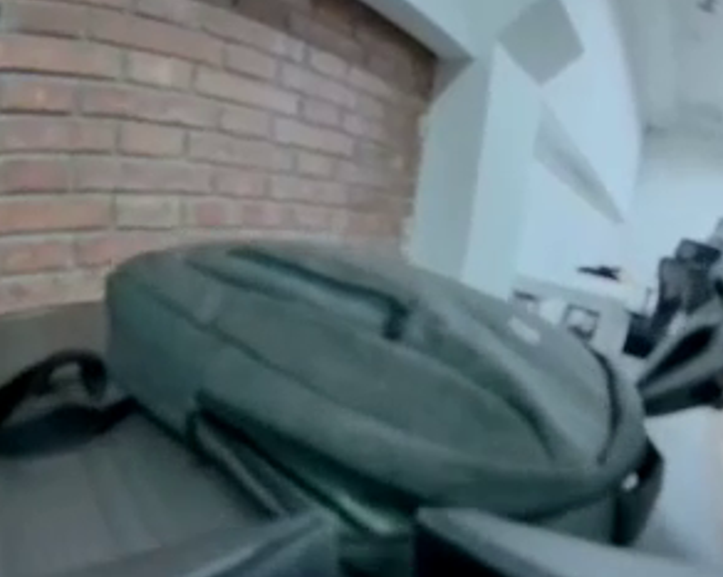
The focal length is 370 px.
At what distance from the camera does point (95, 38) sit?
0.449 meters

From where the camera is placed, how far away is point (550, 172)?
6.438 feet

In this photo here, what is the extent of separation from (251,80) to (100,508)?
0.725m

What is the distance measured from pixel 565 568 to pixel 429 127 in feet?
3.826

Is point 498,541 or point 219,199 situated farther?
point 219,199

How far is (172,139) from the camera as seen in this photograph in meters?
0.583

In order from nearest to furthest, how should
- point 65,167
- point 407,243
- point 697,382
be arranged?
point 697,382
point 65,167
point 407,243

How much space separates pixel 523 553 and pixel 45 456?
290 mm

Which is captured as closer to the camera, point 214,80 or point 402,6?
point 214,80

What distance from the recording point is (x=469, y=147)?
1005 mm

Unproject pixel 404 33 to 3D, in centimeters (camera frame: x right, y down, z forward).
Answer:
(11.4, -69.9, 92.1)

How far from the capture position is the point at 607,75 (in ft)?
6.830

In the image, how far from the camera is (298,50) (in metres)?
0.716

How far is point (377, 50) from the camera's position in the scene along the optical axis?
2.860 feet

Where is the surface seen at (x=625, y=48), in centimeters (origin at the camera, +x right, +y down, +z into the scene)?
(215.4, -205.7, 245.2)

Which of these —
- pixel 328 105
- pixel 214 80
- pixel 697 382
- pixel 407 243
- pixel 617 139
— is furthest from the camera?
pixel 617 139

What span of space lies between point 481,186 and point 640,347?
231.8cm

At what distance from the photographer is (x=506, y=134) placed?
3.486 ft

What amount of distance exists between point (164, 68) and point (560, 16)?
1.042 meters

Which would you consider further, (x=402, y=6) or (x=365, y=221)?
(x=365, y=221)

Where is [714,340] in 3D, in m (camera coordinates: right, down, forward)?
(0.272, 0.033, 0.219)

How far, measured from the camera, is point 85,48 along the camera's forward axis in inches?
17.45

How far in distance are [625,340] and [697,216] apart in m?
2.672
